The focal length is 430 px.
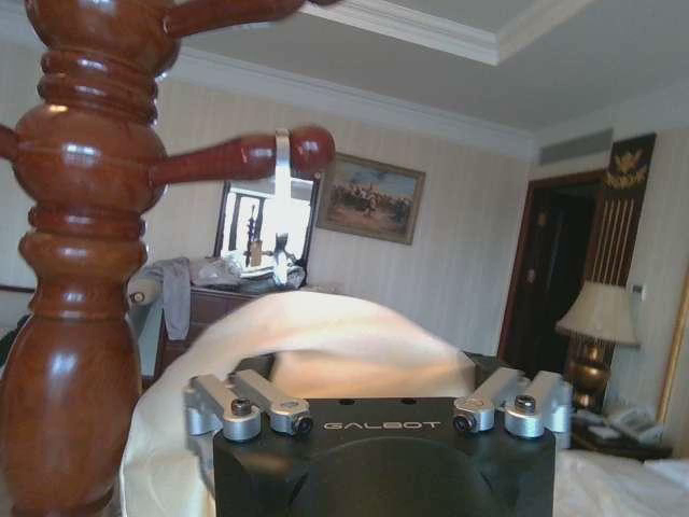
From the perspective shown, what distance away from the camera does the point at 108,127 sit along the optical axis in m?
0.259

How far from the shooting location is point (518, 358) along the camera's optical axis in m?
3.614

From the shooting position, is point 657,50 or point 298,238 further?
point 298,238

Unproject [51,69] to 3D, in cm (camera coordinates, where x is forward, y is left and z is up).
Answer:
(25.2, 17.7, 11.7)

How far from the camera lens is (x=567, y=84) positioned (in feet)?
8.578

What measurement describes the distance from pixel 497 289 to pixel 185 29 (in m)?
3.755

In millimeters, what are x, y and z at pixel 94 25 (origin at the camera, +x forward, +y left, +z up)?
(250, 150, 142)

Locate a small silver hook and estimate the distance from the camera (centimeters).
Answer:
[282,162], 26.5 centimeters

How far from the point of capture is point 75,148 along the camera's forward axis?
0.813 feet

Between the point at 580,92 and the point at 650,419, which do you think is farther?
the point at 580,92

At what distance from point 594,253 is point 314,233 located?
1982 mm

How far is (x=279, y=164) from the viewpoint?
267 mm

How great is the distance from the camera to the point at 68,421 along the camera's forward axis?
257 millimetres

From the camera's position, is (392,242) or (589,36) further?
(392,242)

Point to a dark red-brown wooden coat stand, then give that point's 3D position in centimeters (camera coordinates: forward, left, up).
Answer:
[75, 270], at (25.7, 16.5, -0.4)

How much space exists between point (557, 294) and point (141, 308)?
315.1 centimetres

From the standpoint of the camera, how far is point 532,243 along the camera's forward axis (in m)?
3.613

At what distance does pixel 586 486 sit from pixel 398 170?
2.546m

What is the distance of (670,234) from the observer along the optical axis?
234.1 centimetres
